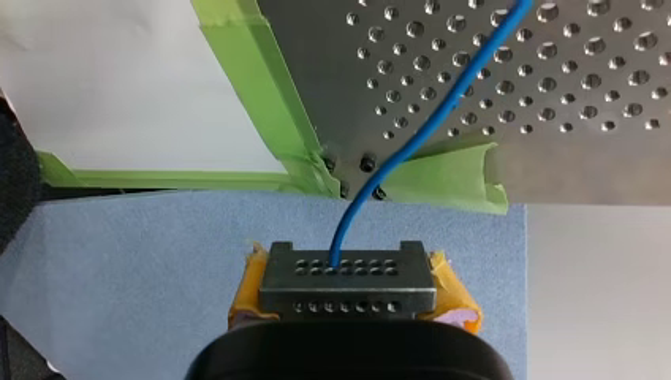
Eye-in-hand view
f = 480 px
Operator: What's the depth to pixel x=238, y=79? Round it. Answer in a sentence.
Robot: I'd estimate 12in.
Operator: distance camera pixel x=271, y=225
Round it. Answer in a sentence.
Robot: Pixel x=271, y=225 sits about 18in away.
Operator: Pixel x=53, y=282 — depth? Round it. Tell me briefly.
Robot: Approximately 22in.
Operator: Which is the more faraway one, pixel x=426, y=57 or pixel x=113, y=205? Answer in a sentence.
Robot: My answer is pixel x=113, y=205.
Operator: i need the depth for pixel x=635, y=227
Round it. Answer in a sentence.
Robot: That's 16in.
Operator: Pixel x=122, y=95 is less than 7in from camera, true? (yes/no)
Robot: No.
